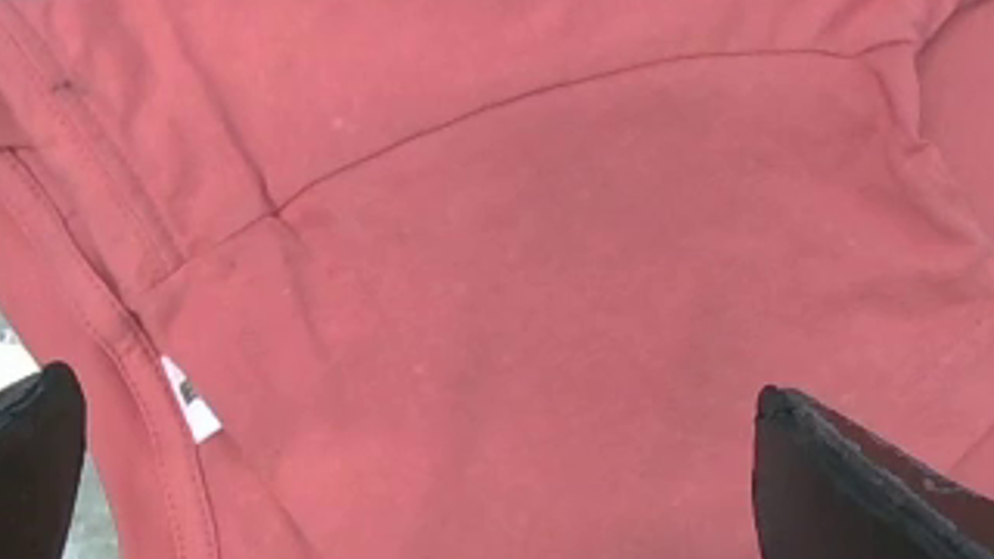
- depth of the pink cloth at 517,156
[mm] Number only.
= 326
